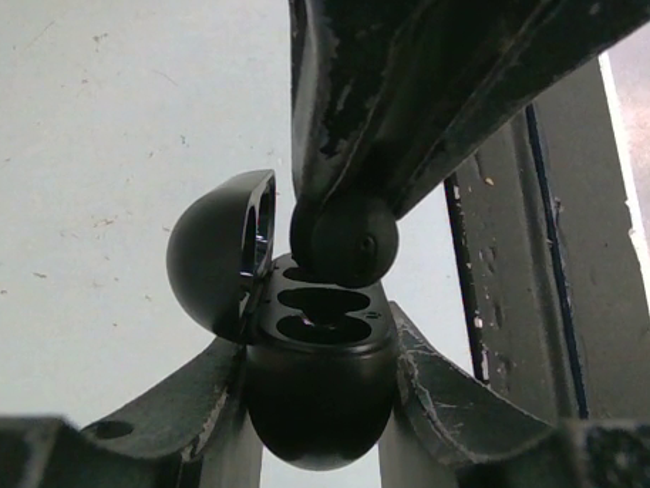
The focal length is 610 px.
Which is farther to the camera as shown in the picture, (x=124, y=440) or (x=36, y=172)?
(x=36, y=172)

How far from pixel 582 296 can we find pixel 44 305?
0.297 metres

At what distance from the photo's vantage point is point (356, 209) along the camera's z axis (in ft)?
0.301

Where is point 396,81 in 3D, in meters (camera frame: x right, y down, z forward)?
(0.007, -0.017, 0.064)

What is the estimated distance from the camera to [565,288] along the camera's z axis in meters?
0.362

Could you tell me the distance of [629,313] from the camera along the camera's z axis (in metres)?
0.372

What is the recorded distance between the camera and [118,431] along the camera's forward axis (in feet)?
0.238

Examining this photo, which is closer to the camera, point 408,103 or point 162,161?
point 408,103

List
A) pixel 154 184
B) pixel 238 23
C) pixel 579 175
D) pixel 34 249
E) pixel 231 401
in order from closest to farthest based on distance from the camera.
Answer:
pixel 231 401, pixel 34 249, pixel 154 184, pixel 238 23, pixel 579 175

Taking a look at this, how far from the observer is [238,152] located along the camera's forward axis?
32.9 centimetres

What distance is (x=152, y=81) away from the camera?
0.323 m

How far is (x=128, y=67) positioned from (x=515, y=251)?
9.43 inches

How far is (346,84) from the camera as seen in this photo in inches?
2.50

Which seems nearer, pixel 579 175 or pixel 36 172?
pixel 36 172

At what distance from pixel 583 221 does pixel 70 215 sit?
0.963 feet

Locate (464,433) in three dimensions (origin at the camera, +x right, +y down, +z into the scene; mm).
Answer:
(17, 23, 73)

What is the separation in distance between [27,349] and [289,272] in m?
0.221

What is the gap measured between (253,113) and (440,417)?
0.278 meters

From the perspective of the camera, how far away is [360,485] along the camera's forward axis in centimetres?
31.6

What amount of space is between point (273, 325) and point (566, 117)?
0.342 m

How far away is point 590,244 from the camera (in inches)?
14.67

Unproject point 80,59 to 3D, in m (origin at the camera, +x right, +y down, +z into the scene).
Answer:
(-0.126, -0.096, 0.315)

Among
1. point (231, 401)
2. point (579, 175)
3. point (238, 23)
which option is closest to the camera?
point (231, 401)
